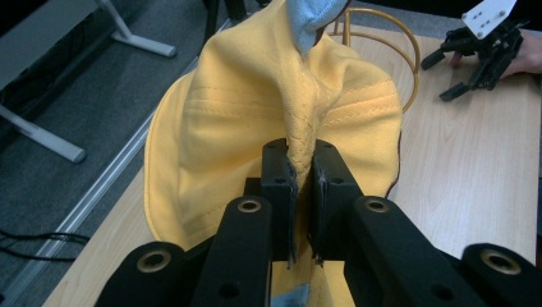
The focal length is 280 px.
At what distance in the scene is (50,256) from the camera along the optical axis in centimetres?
109.7

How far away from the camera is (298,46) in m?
0.10

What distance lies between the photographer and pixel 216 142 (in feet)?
0.45

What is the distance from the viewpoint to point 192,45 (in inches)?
63.36

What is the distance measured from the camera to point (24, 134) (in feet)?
4.73

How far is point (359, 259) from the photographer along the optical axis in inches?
2.75

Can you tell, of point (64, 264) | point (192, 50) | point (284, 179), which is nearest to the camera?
point (284, 179)

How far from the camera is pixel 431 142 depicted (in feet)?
1.48

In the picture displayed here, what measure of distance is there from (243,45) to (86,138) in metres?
1.55

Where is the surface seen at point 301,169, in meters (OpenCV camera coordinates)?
(0.011, 0.006, 0.095)

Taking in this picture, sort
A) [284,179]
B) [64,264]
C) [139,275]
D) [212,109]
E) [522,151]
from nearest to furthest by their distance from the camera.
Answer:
[139,275], [284,179], [212,109], [522,151], [64,264]

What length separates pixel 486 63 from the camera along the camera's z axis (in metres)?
0.43

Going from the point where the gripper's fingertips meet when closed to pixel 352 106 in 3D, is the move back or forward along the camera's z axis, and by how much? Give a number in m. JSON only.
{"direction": "forward", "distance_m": 0.026}

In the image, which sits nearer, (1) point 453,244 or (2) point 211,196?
(2) point 211,196

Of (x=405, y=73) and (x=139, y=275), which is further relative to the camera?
(x=405, y=73)

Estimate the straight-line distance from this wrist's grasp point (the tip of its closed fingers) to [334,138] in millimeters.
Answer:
38

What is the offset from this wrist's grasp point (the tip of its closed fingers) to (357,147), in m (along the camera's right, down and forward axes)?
(0.034, -0.009, 0.027)

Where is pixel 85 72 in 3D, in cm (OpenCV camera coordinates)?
(-109.5, -47.9, 162.8)

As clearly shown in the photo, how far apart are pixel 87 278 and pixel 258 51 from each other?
47.5 centimetres

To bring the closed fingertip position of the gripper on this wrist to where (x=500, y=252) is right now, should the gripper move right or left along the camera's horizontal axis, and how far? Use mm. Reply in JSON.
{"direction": "right", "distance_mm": 38}

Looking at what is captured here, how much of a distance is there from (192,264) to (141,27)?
2.06 m

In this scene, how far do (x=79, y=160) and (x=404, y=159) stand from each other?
139.4 cm

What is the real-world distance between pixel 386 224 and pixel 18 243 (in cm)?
156.2

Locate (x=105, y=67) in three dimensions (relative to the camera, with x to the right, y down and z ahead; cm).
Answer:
(-97.0, -50.8, 162.3)

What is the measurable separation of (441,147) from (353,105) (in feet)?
1.27

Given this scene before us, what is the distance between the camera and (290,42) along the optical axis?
99 mm

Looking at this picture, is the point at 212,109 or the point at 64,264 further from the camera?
the point at 64,264
